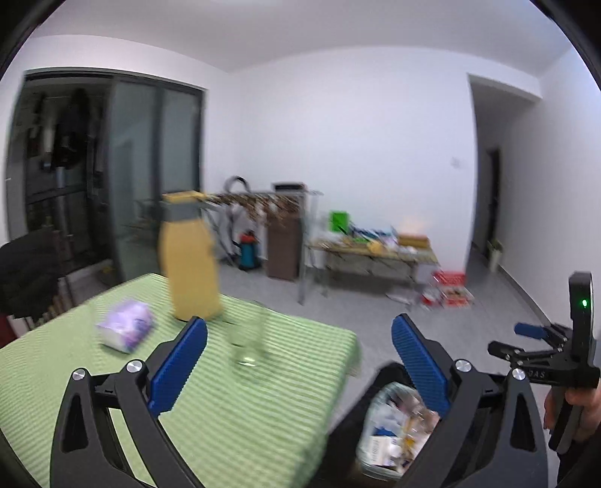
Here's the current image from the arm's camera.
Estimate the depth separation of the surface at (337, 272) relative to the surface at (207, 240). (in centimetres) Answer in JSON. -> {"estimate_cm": 208}
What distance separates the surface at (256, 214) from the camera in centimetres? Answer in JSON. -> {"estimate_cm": 204}
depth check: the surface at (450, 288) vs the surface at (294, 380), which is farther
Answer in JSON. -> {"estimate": "surface at (450, 288)"}
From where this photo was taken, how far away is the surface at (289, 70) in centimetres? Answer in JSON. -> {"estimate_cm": 209}
